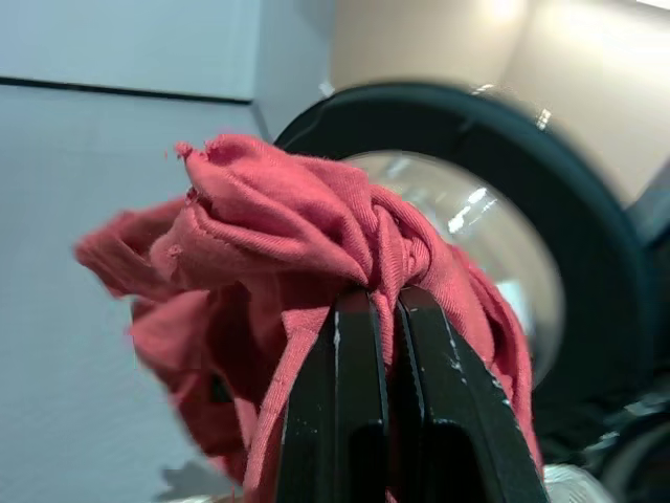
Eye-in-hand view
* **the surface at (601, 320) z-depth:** 31.6 cm
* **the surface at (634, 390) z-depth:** 32.9 cm
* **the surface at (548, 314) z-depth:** 33.4 cm
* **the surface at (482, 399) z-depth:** 7.0 cm
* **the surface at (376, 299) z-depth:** 10.1 cm
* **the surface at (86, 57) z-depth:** 135.0 cm
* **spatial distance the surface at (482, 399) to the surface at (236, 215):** 6.7 cm
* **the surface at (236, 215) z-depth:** 9.9 cm
